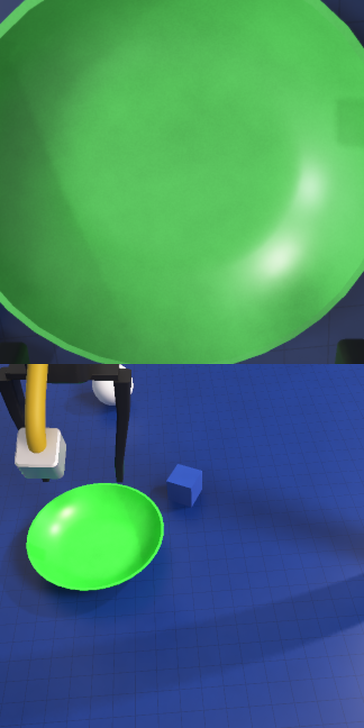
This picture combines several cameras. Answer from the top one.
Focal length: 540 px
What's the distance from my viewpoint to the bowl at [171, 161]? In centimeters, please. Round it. ~23 centimeters
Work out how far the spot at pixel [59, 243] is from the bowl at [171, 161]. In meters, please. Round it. ~0.06 meters
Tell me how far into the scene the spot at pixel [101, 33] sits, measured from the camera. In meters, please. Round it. ~0.20 meters
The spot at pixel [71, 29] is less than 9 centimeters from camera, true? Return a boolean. false
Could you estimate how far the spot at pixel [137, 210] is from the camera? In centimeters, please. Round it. ~24 centimeters
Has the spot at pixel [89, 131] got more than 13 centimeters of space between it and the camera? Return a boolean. true
